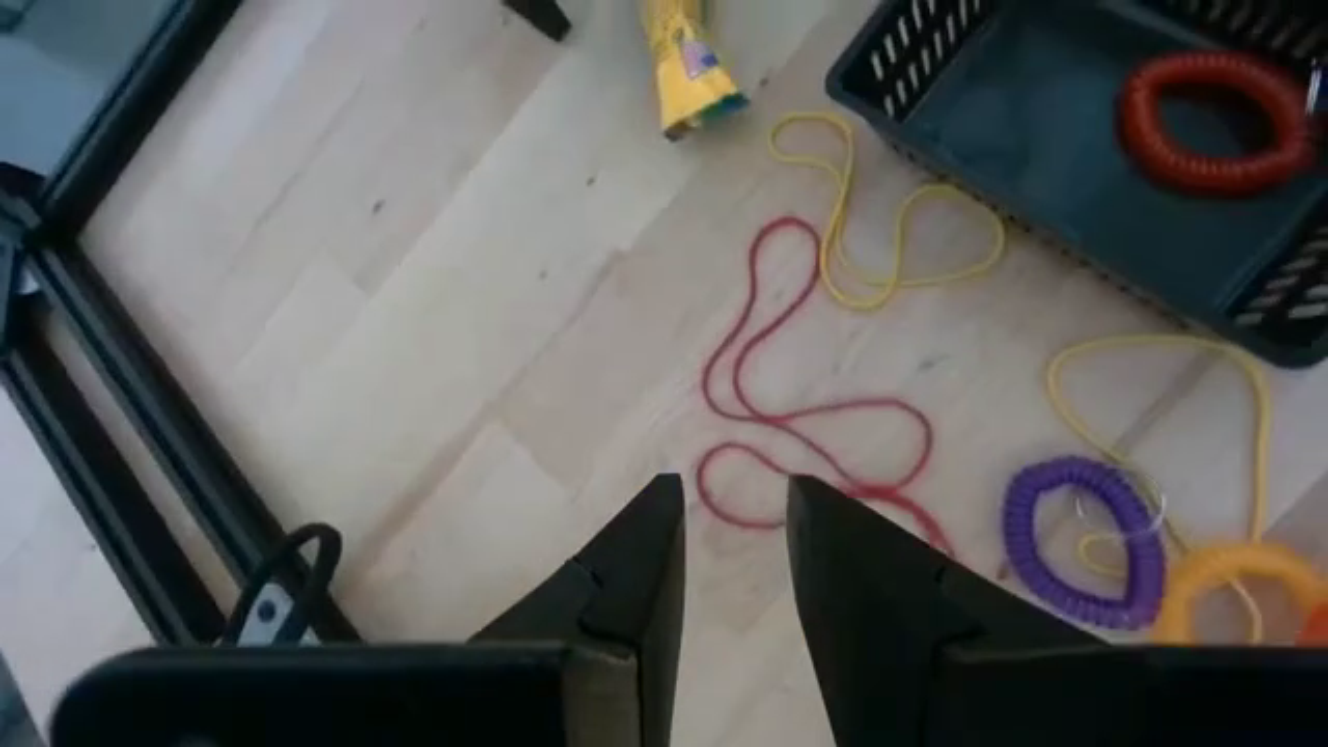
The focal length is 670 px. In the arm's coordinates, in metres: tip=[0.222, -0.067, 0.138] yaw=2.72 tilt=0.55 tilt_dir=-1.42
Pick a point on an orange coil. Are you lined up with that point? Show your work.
Orange coil: at (1229, 177)
Going straight down, the gripper lands at: (825, 470)
Gap right in the image ≈ 0.131 m
Gap up in the image ≈ 0.093 m
Image right, in the arm's axes = (cos(yaw), sin(yaw)) = (cos(2.72), sin(2.72)) = (-0.912, 0.409)
Image up, in the arm's axes = (-sin(yaw), cos(yaw)) = (-0.409, -0.912)
Move = gap right · image right + gap up · image up = 0.131 · (-0.912, 0.409) + 0.093 · (-0.409, -0.912) = (-0.158, -0.031) m
Goal = tip + move = (0.222, -0.067) + (-0.158, -0.031) = (0.064, -0.098) m
Distance to move = √((-0.158)² + (-0.031)²) = 0.161 m
Lined up (within 0.02 m)? 0.161 ≥ 0.02, so no
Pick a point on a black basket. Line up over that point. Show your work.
Black basket: at (980, 79)
Going straight down, the gripper lands at: (825, 470)
Gap right in the image ≈ 0.062 m
Gap up in the image ≈ 0.145 m
Image right, in the arm's axes = (cos(yaw), sin(yaw)) = (cos(2.72), sin(2.72)) = (-0.912, 0.409)
Image up, in the arm's axes = (-sin(yaw), cos(yaw)) = (-0.409, -0.912)
Move = gap right · image right + gap up · image up = 0.062 · (-0.912, 0.409) + 0.145 · (-0.409, -0.912) = (-0.116, -0.107) m
Goal = tip + move = (0.222, -0.067) + (-0.116, -0.107) = (0.106, -0.174) m
Distance to move = √((-0.116)² + (-0.107)²) = 0.158 m
Lined up to begin with (within 0.02 m)? 0.158 ≥ 0.02, so no
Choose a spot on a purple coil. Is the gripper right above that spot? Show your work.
Purple coil: at (1127, 613)
Going straight down, the gripper lands at: (825, 470)
Gap right in the image ≈ 0.092 m
Gap up in the image ≈ -0.043 m
Image right, in the arm's axes = (cos(yaw), sin(yaw)) = (cos(2.72), sin(2.72)) = (-0.912, 0.409)
Image up, in the arm's axes = (-sin(yaw), cos(yaw)) = (-0.409, -0.912)
Move = gap right · image right + gap up · image up = 0.092 · (-0.912, 0.409) + (-0.043) · (-0.409, -0.912) = (-0.066, 0.077) m
Goal = tip + move = (0.222, -0.067) + (-0.066, 0.077) = (0.156, 0.010) m
Distance to move = √((-0.066)² + 0.077²) = 0.101 m
Lined up (within 0.02 m)? 0.101 ≥ 0.02, so no
